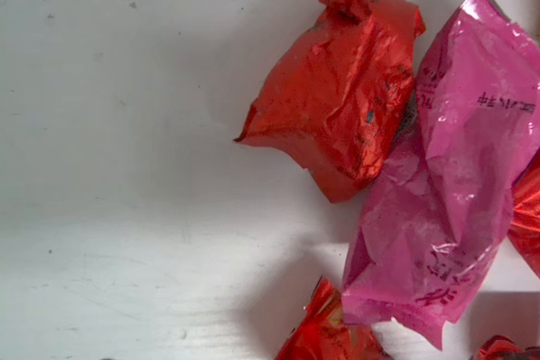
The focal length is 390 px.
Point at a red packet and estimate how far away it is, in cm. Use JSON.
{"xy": [328, 107], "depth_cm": 13.4}
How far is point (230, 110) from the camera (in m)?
0.16
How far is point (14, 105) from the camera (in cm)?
13.9
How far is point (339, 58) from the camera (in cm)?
13.2
